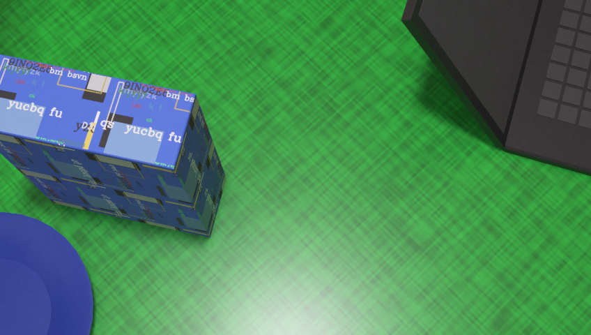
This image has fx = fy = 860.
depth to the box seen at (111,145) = 0.595 m.
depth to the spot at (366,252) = 0.759 m.
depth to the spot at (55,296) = 0.750 m.
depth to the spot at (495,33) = 0.735 m.
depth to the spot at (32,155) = 0.641 m.
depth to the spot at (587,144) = 0.771 m.
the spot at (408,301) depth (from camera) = 0.744 m.
